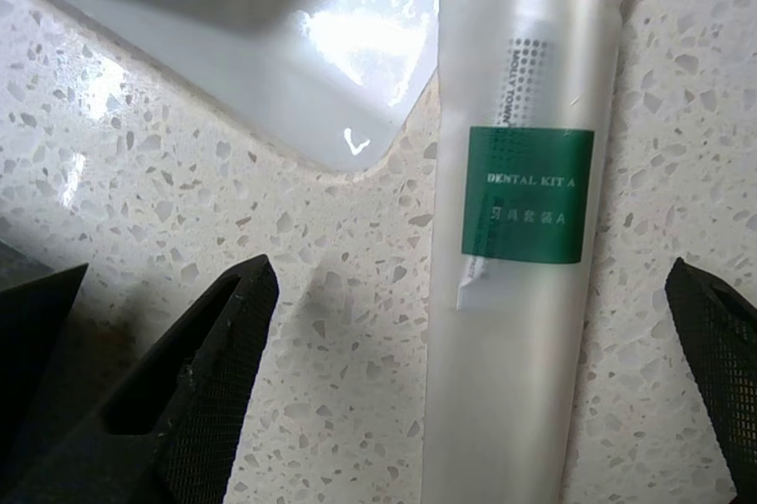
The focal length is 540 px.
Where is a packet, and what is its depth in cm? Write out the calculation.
Location: (510, 374)
Endpoints: (430, 286), (588, 292)
Size in the image = √((588 − 430)² + (292 − 286)²) = 158 px
True size ≈ 3.7 cm
Depth = focal length × true size ÷ size in the image = 540 × 3.7 ÷ 158 = 12.6 cm
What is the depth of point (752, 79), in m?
0.117
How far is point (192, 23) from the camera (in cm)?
12.9
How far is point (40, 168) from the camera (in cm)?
13.6
